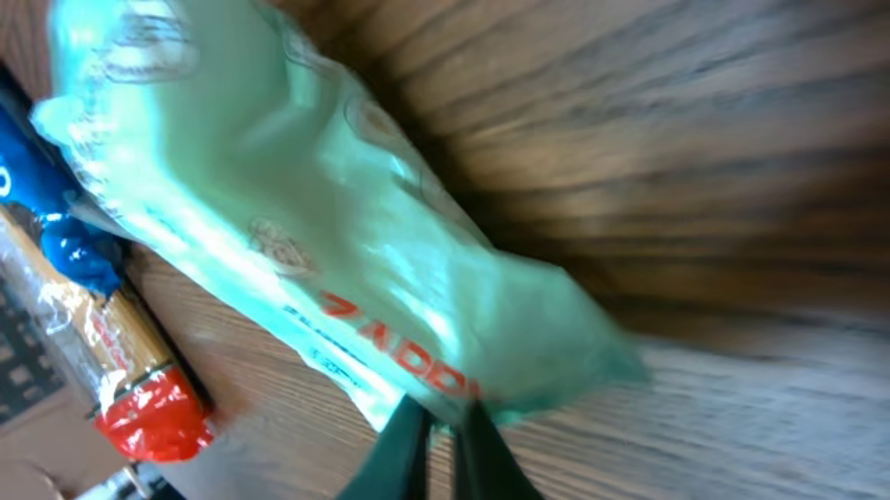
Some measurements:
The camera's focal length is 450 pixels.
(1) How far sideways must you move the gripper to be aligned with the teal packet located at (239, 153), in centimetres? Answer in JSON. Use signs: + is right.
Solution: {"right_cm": -3.7}
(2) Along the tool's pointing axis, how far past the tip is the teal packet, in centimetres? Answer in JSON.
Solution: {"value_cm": 1.0}
